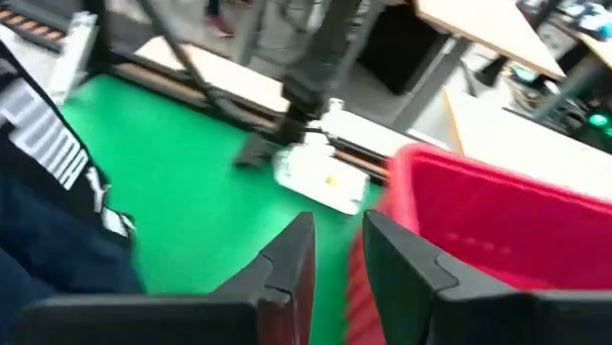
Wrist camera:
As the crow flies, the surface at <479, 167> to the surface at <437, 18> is 1.3 metres.
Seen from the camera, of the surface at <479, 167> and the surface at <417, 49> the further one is the surface at <417, 49>.
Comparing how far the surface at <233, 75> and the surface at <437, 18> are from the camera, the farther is the surface at <437, 18>.
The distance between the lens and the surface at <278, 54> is 2.1 metres.
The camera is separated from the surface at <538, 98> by 2.9 metres.
